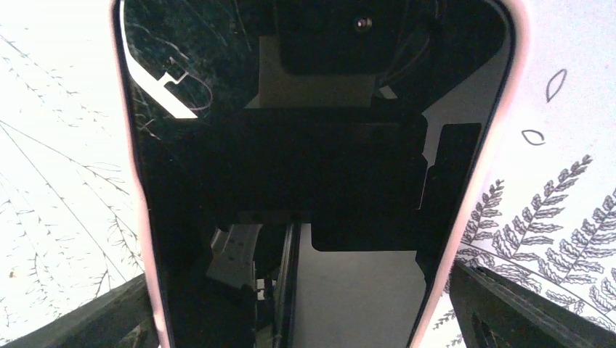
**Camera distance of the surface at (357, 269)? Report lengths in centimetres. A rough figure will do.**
Roughly 8 centimetres.

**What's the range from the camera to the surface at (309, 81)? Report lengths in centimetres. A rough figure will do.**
Roughly 6 centimetres.

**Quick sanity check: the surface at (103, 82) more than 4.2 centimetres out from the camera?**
Yes.

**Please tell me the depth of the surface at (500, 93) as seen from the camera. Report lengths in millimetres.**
Roughly 67 millimetres.

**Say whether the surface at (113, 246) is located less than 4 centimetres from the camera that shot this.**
No.

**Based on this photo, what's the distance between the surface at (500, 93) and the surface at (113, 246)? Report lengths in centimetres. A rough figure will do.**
Roughly 11 centimetres.

